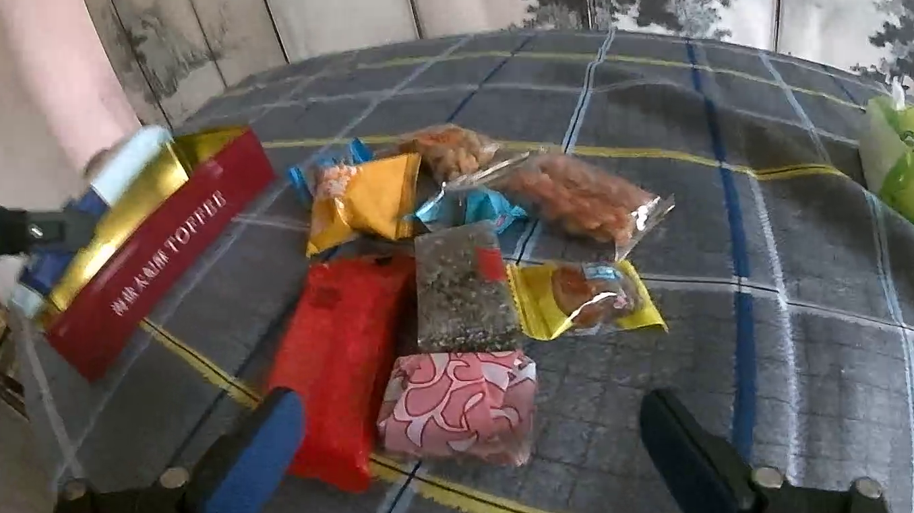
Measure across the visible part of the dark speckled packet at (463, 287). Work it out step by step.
Physical size ≈ 3.6 cm
Edges: (416, 289), (508, 286)
Size in the image = √((508 − 416)² + (289 − 286)²) = 92 px
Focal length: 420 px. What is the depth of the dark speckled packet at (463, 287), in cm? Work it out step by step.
Distance = focal length × physical size / size in the image = 420 × 3.6 / 92 = 16.4 cm
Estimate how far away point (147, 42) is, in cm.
127.1
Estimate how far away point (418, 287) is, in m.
0.163
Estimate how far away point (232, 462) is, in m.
0.068
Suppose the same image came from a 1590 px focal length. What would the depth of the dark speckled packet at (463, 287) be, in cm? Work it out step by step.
Distance = focal length × physical size / size in the image = 1590 × 3.6 / 92 = 62.2 cm
